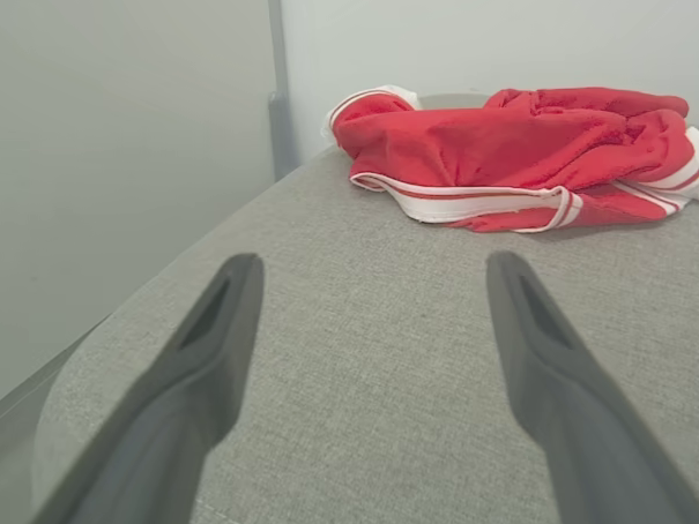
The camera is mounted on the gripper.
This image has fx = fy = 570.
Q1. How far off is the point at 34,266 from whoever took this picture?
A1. Depth: 65 centimeters.

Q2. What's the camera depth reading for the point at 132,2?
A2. Maybe 68 centimeters.

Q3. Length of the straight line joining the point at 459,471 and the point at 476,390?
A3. Around 4 centimeters.

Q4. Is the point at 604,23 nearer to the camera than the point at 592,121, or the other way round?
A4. The closer one is the point at 592,121.

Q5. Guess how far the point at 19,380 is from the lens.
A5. It's about 67 centimeters away.

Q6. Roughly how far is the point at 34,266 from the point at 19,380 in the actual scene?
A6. Somewhere around 13 centimeters.

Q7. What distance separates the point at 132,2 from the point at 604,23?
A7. About 57 centimeters apart.

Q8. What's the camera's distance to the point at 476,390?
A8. It's 26 centimeters away.

